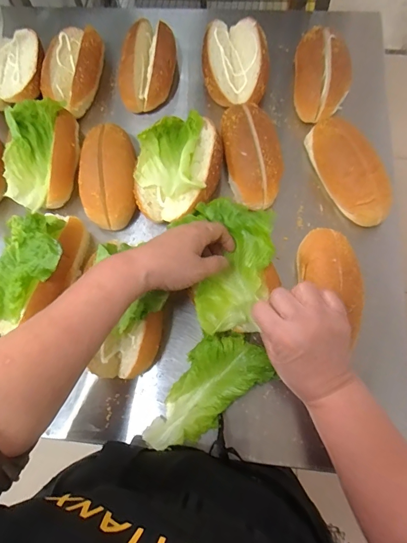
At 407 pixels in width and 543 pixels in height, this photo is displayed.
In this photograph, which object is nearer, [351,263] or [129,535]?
[129,535]

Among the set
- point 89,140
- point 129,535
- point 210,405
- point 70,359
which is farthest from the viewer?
point 89,140

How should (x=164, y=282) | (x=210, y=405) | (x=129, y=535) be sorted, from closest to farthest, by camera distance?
(x=129, y=535) < (x=164, y=282) < (x=210, y=405)

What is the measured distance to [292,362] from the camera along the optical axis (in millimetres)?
349

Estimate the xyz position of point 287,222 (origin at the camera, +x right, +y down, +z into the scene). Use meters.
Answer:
(0.112, -0.066, 0.502)

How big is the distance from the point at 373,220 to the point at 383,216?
1.3cm

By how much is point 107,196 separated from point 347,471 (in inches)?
15.29

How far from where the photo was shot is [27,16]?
0.686 meters

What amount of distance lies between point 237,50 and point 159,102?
0.148 meters

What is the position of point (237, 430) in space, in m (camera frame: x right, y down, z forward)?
(0.037, 0.175, 0.413)

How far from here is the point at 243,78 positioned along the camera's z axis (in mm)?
556

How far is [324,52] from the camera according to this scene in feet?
1.725

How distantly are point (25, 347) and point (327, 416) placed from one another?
0.882 feet

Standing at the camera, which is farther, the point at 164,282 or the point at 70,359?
the point at 164,282

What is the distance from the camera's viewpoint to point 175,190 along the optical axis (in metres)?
0.463

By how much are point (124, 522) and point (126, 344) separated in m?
0.225

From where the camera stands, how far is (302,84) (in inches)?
21.26

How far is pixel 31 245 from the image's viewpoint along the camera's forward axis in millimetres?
430

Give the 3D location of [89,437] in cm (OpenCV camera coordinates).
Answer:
(-12.5, 18.2, 41.3)

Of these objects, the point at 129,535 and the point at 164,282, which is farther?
the point at 164,282

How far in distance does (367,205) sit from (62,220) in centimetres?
37.9

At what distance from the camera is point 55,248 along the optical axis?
413mm

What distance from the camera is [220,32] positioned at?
57.8 centimetres
